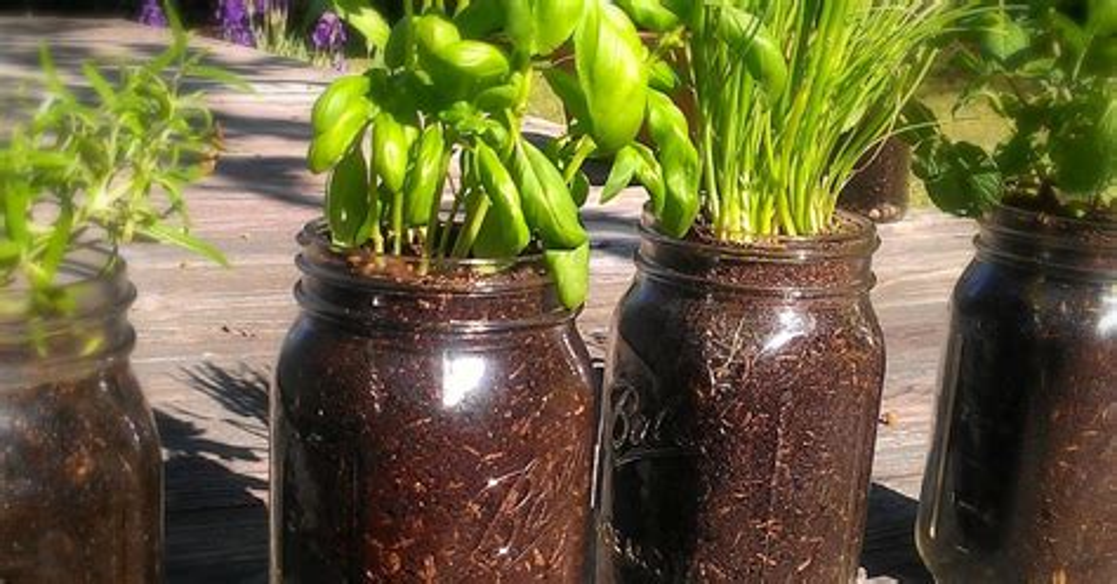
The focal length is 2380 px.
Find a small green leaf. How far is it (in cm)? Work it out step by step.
Pixel: (182, 241)
Endpoints: (140, 227), (227, 260)
Apparent size = √((227 − 140)² + (260 − 227)²) = 93 px
True size ≈ 2.4 cm
Depth = focal length × true size ÷ apparent size = 2380 × 2.4 ÷ 93 = 61.4 cm
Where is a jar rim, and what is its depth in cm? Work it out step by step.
Pixel: (415, 269)
Endpoints: (298, 257), (552, 281)
Apparent size = √((552 − 298)² + (281 − 257)²) = 255 px
True size ≈ 7.2 cm
Depth = focal length × true size ÷ apparent size = 2380 × 7.2 ÷ 255 = 67.2 cm
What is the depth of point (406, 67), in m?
0.642
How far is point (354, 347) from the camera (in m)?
0.671
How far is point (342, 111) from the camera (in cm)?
63.7
